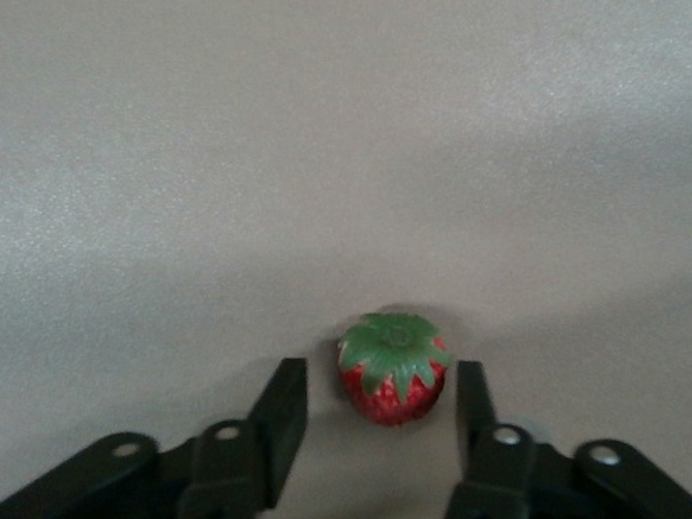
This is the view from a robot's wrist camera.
the strawberry located at [392, 353] width (real): 2.9 cm.
